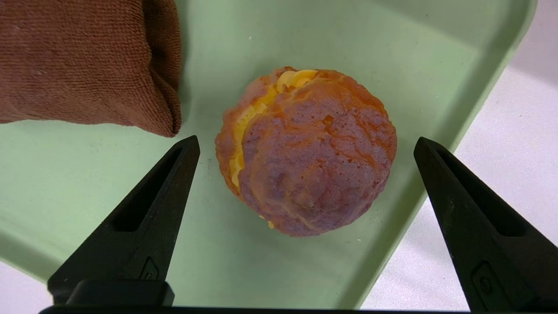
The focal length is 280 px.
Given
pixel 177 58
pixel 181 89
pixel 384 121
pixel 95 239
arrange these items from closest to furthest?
pixel 95 239
pixel 384 121
pixel 177 58
pixel 181 89

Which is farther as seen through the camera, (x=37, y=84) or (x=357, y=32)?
(x=357, y=32)

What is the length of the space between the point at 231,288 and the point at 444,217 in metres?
0.13

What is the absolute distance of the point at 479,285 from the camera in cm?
7.5

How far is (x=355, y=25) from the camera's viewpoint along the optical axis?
144 mm

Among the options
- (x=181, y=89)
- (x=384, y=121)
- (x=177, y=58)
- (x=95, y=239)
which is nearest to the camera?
(x=95, y=239)

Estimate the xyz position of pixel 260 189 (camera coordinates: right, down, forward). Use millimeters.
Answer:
(-8, 11, 104)

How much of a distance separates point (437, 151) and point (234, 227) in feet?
0.38

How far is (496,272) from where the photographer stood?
0.07m

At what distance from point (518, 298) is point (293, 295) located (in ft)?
0.42

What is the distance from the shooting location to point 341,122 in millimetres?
97

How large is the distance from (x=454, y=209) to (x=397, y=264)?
8.5 centimetres

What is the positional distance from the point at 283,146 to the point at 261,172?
0.041ft

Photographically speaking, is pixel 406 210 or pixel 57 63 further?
pixel 406 210

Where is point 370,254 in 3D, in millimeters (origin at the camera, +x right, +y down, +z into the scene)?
(50, 55, 160)

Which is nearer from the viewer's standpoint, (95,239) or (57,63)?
(95,239)

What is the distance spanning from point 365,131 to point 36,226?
215 millimetres

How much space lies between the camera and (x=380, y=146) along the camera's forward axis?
0.10 meters

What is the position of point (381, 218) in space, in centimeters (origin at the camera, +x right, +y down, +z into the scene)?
(5.6, 3.3, 15.7)

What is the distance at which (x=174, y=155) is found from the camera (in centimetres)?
10.5

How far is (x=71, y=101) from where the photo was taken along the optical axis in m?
0.12

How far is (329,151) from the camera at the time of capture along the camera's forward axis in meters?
0.10

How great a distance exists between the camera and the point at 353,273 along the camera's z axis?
6.42 inches
